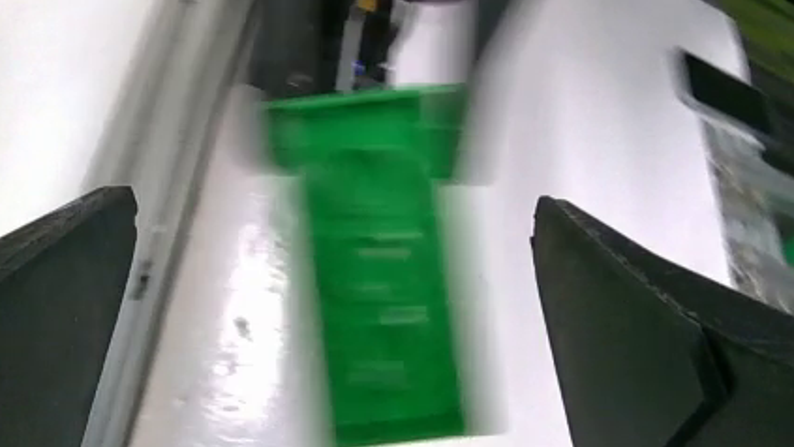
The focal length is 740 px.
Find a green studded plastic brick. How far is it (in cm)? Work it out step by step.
Pixel: (368, 156)
Edge pixels: (364, 92), (399, 441)
Apparent span = √((399 - 364)² + (441 - 92)²) = 351 px
Real span ≈ 6.3 cm
Distance from the camera = focal length × real span / apparent span = 740 × 6.3 / 351 = 13.3 cm
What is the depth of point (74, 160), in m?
0.446
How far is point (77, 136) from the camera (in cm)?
45.5
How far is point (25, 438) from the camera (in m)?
0.103
